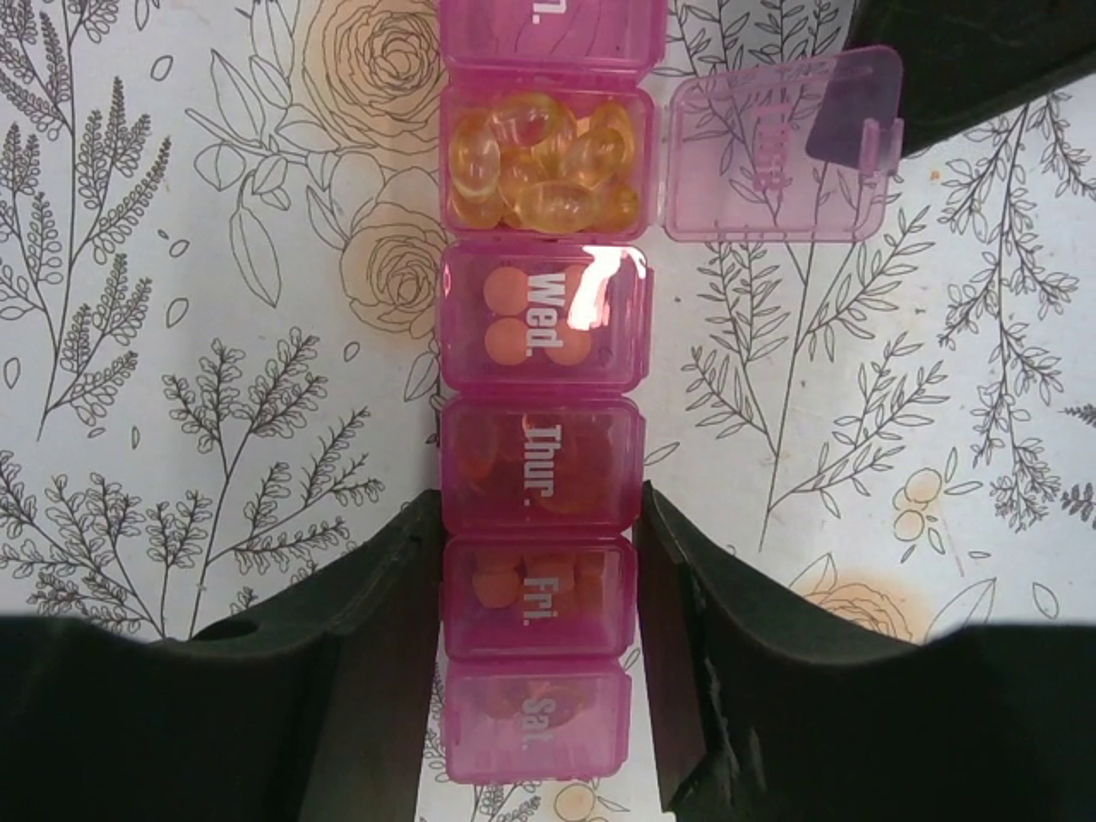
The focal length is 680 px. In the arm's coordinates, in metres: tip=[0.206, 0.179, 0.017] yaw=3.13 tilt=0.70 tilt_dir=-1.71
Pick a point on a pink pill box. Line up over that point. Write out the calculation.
Pink pill box: at (542, 718)
Spot straight below the gripper: (542, 504)
Gap right in the picture ≈ -0.002 m
Gap up in the picture ≈ -0.042 m
Picture right, in the arm's axes = (cos(yaw), sin(yaw)) = (cos(3.13), sin(3.13)) = (-1.000, 0.012)
Picture up, in the arm's axes = (-sin(yaw), cos(yaw)) = (-0.012, -1.000)
Move = gap right × picture right + gap up × picture up = -0.002 × (-1.000, 0.012) + (-0.042) × (-0.012, -1.000) = (0.003, 0.042) m
Target = tip + move = (0.206, 0.179) + (0.003, 0.042) = (0.209, 0.221) m
Distance to move = √(0.003² + 0.042²) = 0.042 m
Lined up before the move (within 0.02 m)? 0.042 ≥ 0.02, so no
